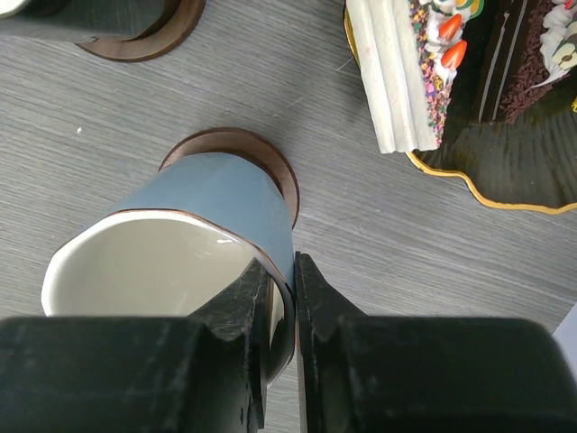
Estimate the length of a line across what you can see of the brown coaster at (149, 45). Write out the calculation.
Real size: about 5.8 cm
Opposite edges: (101, 57), (200, 15)
Size in the image = sqrt((200 - 101)^2 + (57 - 15)^2) = 108 px
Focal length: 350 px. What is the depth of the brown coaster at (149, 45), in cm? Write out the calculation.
Distance from the camera = focal length * real size / size in the image = 350 * 5.8 / 108 = 18.8 cm
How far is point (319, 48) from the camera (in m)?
0.198
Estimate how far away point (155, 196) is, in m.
0.114
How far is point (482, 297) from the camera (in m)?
0.264
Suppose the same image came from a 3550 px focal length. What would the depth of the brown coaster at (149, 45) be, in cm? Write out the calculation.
Distance from the camera = focal length * real size / size in the image = 3550 * 5.8 / 108 = 190.6 cm
